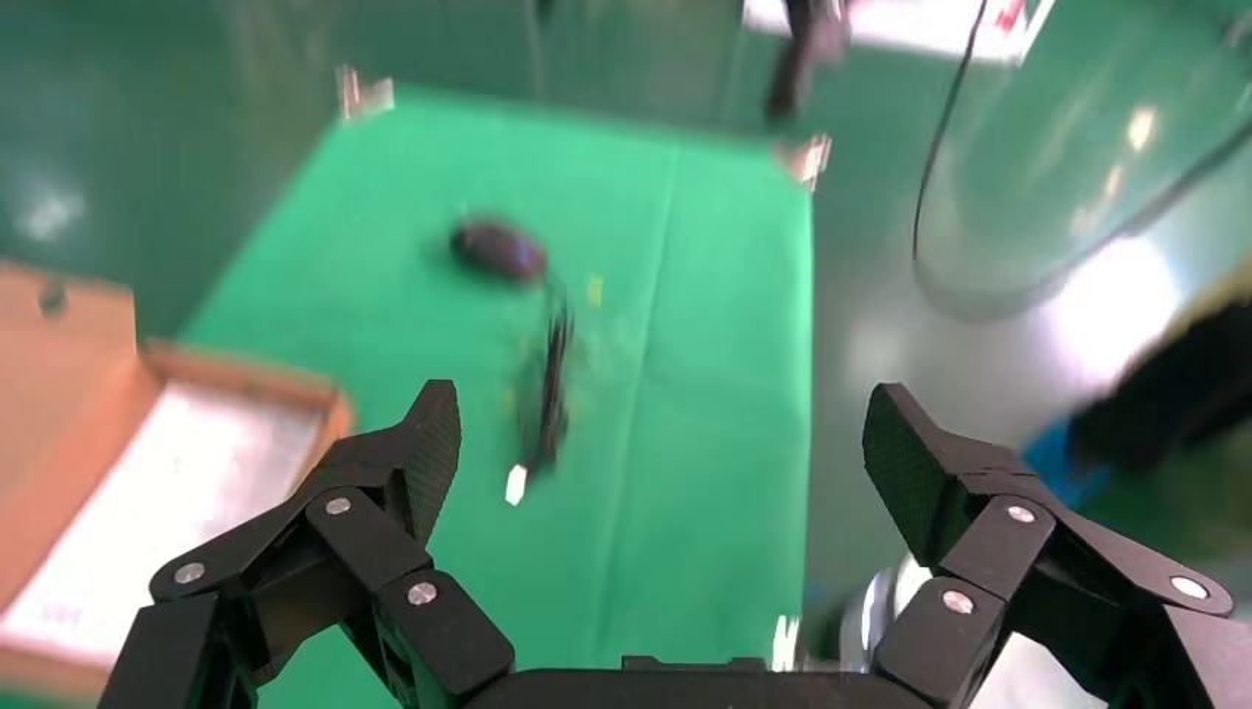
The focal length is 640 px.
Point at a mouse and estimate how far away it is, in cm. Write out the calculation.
Position in the image: (499, 248)
Edges: (452, 232), (545, 266)
Apparent size = sqrt((545 - 452)^2 + (266 - 232)^2) = 99 px
True size ≈ 10.0 cm
Distance from the camera = focal length * true size / apparent size = 640 * 10.0 / 99 = 64.6 cm
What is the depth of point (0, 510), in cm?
44.2
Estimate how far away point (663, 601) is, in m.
0.48
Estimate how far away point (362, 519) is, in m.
0.10
